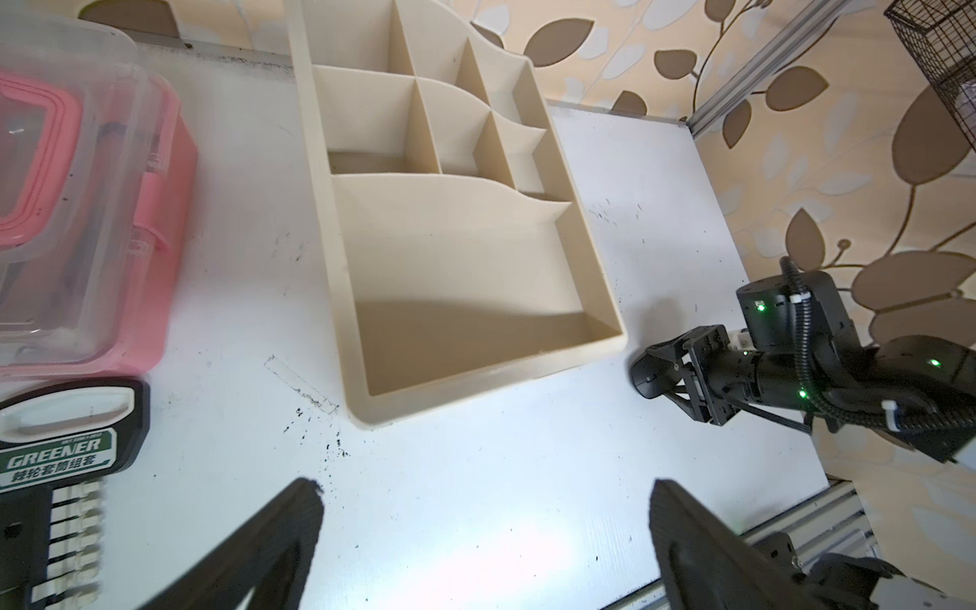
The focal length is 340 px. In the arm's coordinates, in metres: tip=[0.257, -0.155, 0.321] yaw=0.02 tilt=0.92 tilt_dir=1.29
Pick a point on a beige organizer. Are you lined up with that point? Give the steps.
Beige organizer: pixel (448, 265)
Going straight down, the gripper lands at: (380, 467)
Gap right in the image ≈ 0.004 m
Gap up in the image ≈ 0.105 m
Image right, in the arm's axes = (cos(yaw), sin(yaw)) = (cos(0.02), sin(0.02)) = (1.000, 0.020)
Image up, in the arm's axes = (-sin(yaw), cos(yaw)) = (-0.020, 1.000)
Move = gap right * image right + gap up * image up = 0.004 * (1.000, 0.020) + 0.105 * (-0.020, 1.000) = (0.002, 0.105) m
Target = tip + move = (0.257, -0.155) + (0.002, 0.105) = (0.259, -0.050) m
Distance to move = sqrt(0.002^2 + 0.105^2) = 0.105 m
Lined up (within 0.02 m)? 0.105 >= 0.02, so no
